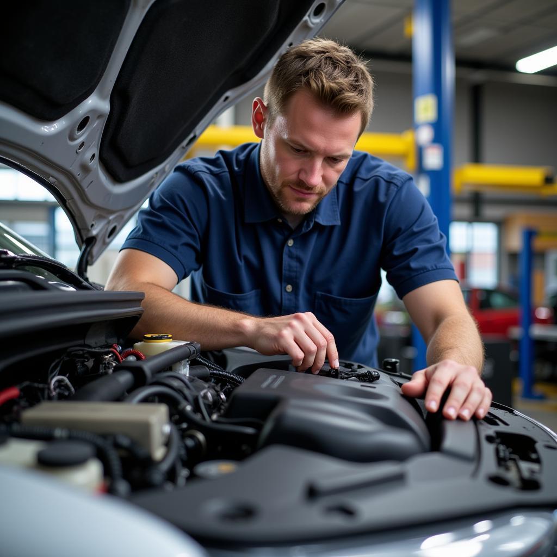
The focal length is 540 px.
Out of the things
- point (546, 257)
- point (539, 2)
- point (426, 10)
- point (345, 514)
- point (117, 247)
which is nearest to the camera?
point (345, 514)

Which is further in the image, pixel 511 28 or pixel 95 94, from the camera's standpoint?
pixel 511 28

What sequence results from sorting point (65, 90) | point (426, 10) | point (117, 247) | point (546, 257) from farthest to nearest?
1. point (546, 257)
2. point (117, 247)
3. point (426, 10)
4. point (65, 90)

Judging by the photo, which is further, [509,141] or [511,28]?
[509,141]

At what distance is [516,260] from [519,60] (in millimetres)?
3408

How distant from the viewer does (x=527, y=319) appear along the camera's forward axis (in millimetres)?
5270

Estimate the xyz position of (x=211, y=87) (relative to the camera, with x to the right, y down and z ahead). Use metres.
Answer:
(-0.17, -0.47, 1.34)

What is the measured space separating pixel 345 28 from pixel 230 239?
605cm

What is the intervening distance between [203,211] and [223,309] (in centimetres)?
38

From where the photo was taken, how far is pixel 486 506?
528 millimetres

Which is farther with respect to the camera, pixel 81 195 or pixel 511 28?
pixel 511 28

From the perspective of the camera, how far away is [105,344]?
105cm

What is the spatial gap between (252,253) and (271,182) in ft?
0.70

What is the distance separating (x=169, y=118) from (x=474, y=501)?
112 centimetres

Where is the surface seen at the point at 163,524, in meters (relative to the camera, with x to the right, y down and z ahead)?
(-0.09, 0.20, 0.44)

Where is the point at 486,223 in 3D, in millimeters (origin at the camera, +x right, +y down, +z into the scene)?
(3602, -956, 9367)

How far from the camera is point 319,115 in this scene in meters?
1.30

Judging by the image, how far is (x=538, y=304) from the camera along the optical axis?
8719 mm

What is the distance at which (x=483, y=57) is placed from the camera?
787 cm

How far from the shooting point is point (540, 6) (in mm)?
6039

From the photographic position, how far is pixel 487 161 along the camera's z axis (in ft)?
28.8

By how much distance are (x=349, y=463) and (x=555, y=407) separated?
5.23 m

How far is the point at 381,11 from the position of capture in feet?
20.2
